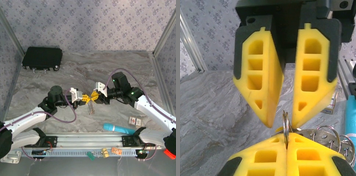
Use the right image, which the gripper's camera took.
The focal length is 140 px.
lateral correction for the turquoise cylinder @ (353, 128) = Right
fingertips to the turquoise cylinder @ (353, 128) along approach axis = 18 centimetres
